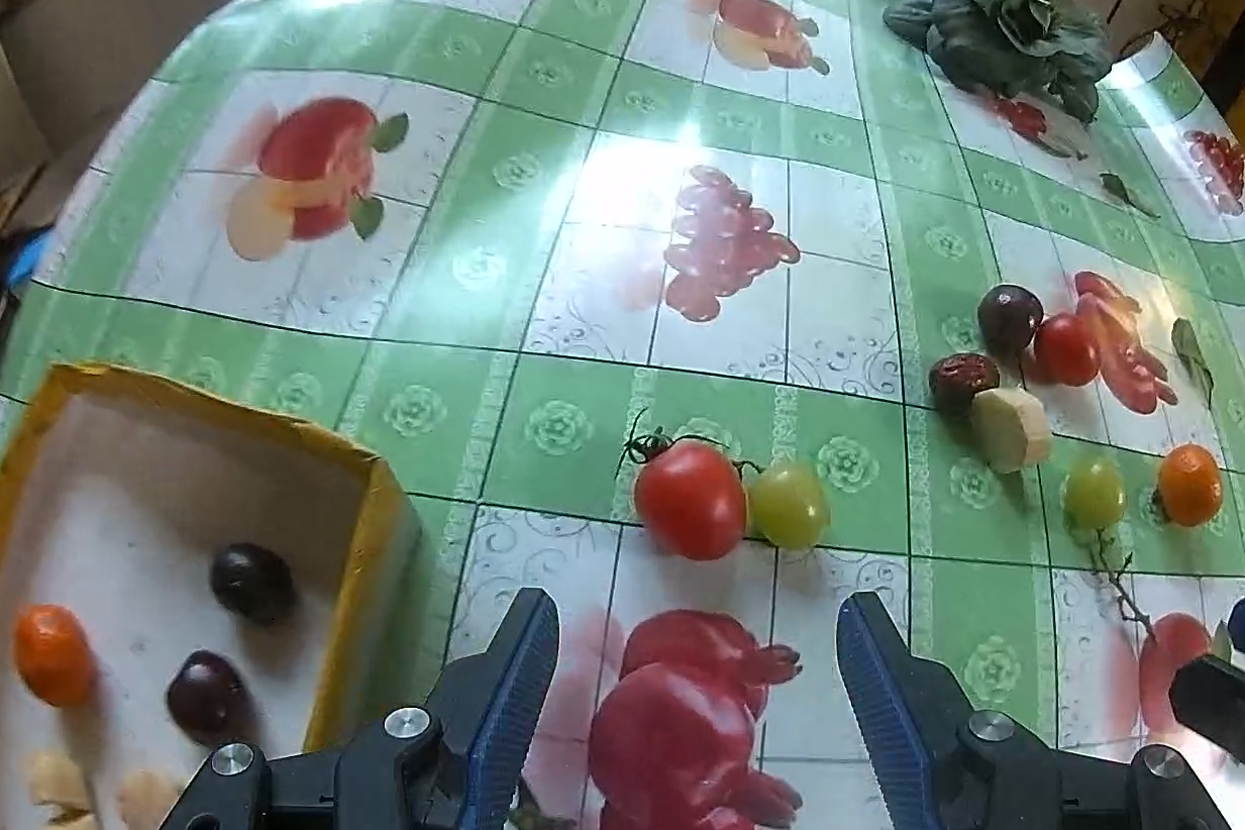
After turning the image 90 degrees clockwise, is the pale banana chunk at (1008, 420) below or above the red tomato at (689, 488)?
Answer: below
Which way should I push the pale banana chunk at (1008, 420) to get it farther from the red tomato at (689, 488): right or left, from the camera's view?
Answer: right
